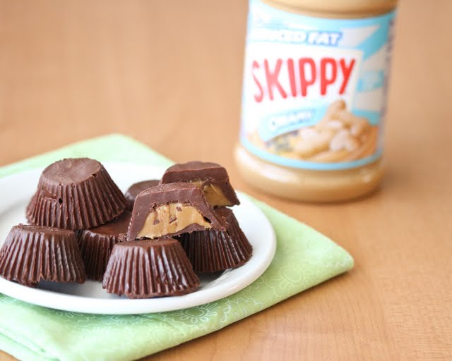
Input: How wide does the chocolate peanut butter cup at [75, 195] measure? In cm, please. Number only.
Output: 4.4
